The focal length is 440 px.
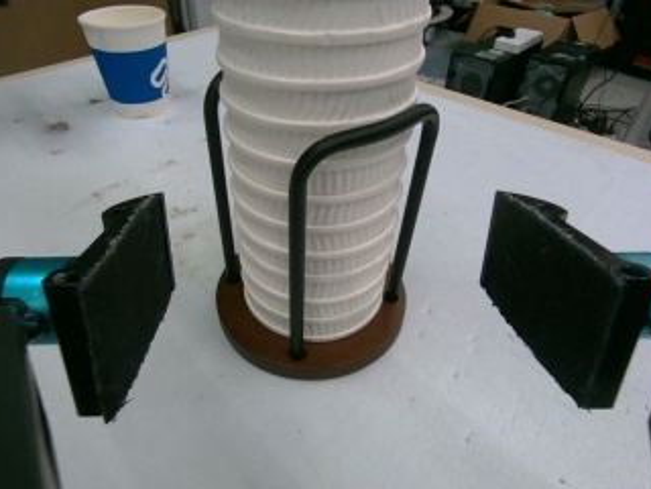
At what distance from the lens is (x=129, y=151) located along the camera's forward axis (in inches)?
15.26

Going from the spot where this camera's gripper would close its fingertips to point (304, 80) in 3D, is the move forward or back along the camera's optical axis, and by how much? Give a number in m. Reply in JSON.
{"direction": "forward", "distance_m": 0.028}

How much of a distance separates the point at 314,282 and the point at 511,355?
118mm

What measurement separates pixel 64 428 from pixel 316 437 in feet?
0.377

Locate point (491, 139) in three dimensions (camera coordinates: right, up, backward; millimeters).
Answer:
(155, 99, -427)

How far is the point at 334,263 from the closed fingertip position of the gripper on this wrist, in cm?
7.9

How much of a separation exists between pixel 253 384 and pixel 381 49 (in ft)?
0.523

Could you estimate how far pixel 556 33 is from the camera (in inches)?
87.10

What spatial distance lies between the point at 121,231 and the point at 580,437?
0.711ft

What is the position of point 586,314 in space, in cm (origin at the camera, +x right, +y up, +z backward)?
(4.5, -1.2, -8.0)

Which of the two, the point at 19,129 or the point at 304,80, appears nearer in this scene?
the point at 304,80

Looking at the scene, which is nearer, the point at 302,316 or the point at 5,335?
the point at 5,335

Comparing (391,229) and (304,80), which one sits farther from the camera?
(391,229)

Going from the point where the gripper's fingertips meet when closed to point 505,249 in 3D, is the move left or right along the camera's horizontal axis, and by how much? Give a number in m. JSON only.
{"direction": "right", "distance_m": 0.041}

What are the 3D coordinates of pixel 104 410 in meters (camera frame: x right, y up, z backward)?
(-0.038, -0.029, -0.073)

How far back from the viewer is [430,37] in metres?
2.948

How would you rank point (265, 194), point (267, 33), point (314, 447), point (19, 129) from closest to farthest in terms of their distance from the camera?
1. point (267, 33)
2. point (265, 194)
3. point (314, 447)
4. point (19, 129)

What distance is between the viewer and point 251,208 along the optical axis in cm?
18.5

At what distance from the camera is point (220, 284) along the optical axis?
9.87 inches

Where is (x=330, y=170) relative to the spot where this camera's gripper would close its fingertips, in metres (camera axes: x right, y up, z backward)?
(0.001, 0.033, -0.048)

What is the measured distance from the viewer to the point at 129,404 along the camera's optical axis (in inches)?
8.00

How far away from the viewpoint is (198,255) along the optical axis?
0.285 m

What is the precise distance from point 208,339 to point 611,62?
312.0 cm

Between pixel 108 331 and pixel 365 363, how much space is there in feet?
0.543

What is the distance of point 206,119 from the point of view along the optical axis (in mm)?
192

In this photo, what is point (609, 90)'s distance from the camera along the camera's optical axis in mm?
2338

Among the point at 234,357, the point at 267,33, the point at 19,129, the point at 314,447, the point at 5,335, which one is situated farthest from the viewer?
the point at 19,129
